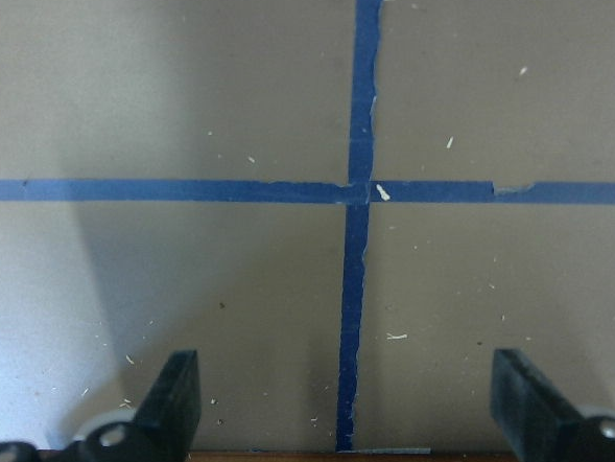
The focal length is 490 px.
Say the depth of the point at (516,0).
0.164 meters

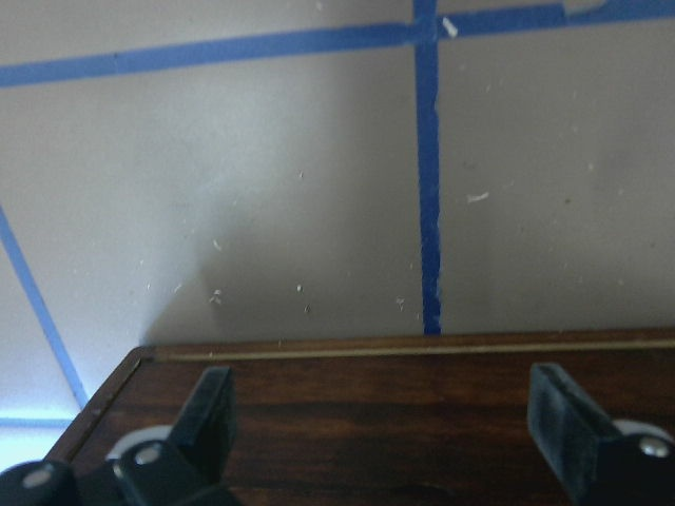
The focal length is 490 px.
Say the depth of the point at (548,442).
0.129 meters

